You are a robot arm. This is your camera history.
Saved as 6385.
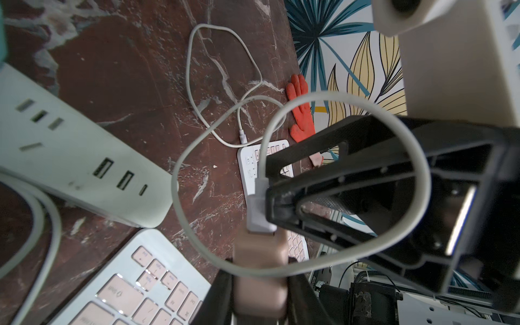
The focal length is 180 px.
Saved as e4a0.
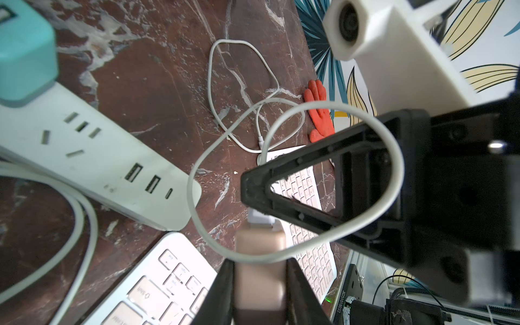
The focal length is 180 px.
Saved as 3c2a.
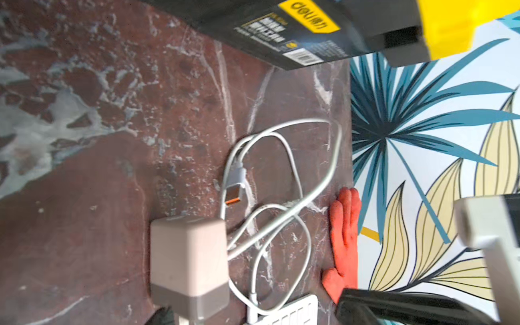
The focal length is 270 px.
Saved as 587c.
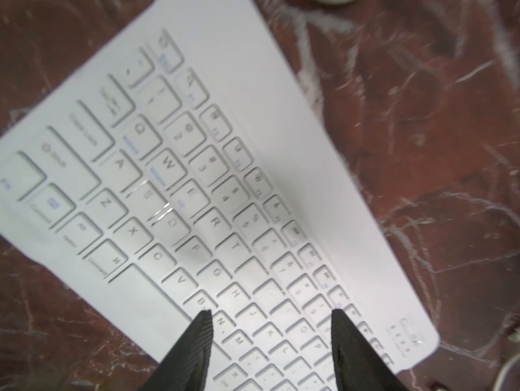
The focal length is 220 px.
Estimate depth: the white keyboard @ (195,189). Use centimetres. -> 10.9 centimetres
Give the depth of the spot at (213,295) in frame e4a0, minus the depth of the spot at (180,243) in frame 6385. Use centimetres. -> -10.6 centimetres
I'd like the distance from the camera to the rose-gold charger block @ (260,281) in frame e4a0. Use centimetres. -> 7.6 centimetres
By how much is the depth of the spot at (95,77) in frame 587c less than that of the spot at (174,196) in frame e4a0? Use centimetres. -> 4.3 centimetres
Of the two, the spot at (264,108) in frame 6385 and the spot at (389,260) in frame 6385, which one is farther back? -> The spot at (264,108) in frame 6385
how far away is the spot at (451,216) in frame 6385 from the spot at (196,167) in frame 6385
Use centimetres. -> 19.2 centimetres
